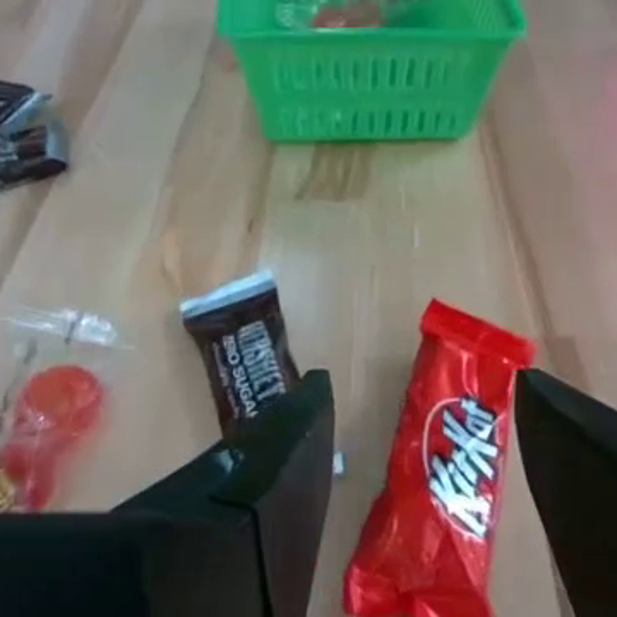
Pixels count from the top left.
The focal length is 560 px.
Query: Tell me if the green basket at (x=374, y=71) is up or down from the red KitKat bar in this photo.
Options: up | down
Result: up
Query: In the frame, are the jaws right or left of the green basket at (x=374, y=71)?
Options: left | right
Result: right
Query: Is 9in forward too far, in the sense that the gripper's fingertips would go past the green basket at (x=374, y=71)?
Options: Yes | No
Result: Yes
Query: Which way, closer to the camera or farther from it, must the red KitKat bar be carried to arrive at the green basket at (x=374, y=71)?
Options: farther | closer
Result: farther
